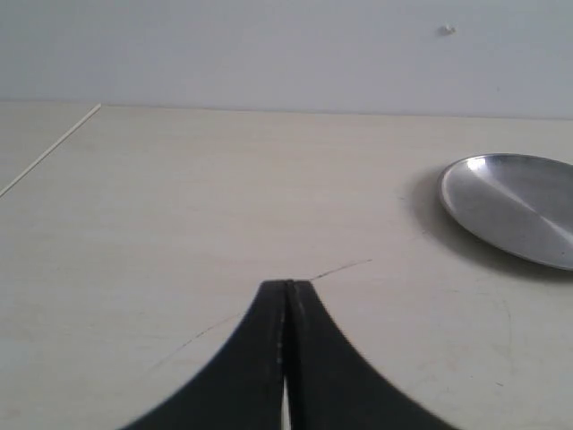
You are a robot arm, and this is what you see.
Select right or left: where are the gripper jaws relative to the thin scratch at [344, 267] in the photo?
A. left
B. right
A
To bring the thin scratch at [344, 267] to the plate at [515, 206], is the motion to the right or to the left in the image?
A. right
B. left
A
